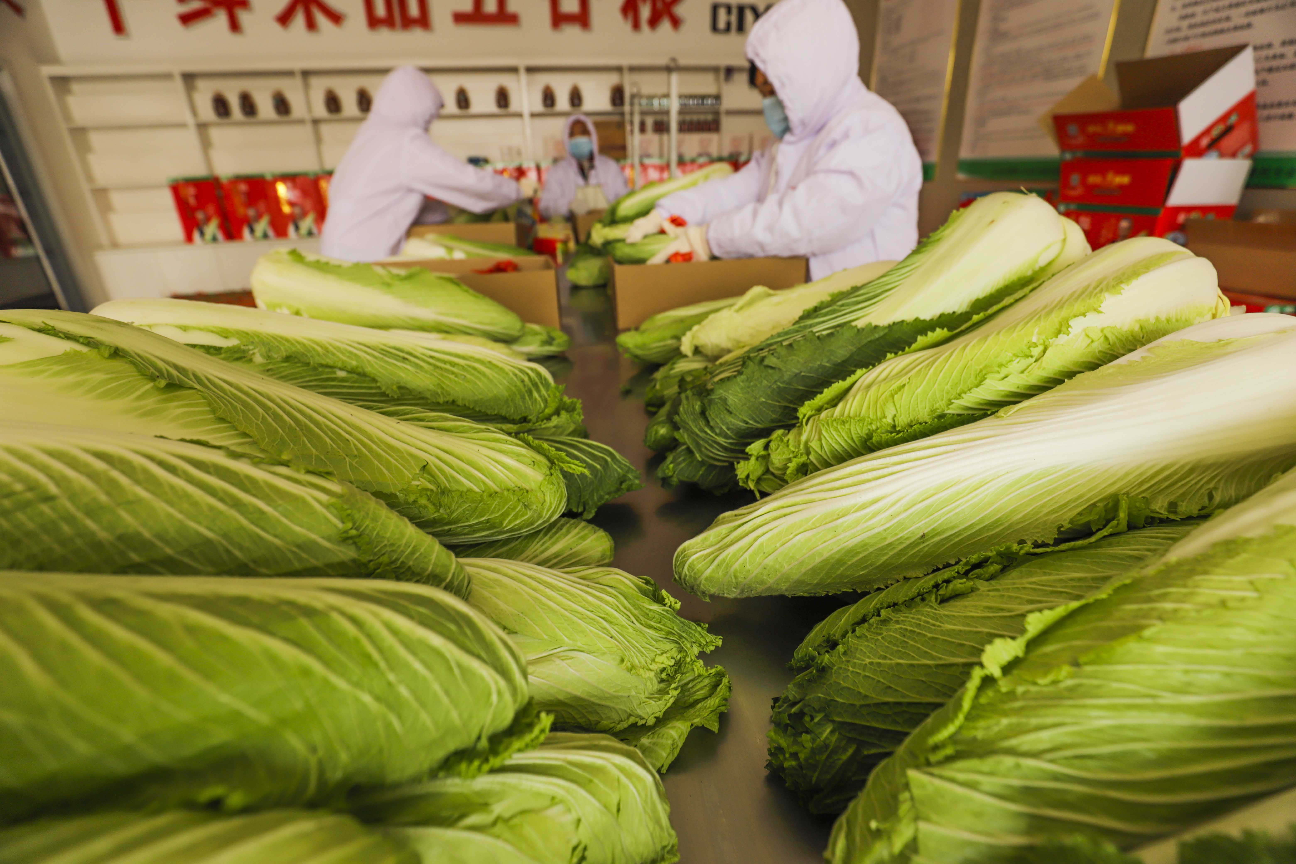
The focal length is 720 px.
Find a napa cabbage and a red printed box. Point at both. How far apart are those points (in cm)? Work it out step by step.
Napa cabbage: pixel (998, 358), depth ≈ 61.7 cm
Red printed box: pixel (1165, 108), depth ≈ 133.0 cm
Difference in the image plane ≈ 84.8 cm
Depth difference = 133.0 − 61.7 = 71.3 cm
Total distance = √(difference in the image plane² + depth difference²) = √(84.8² + 71.3²) = 110.8 cm
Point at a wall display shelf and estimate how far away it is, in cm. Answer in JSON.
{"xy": [332, 109], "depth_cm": 331.4}
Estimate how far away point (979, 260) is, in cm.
72.4
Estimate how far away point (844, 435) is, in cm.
62.8
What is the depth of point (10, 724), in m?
0.372
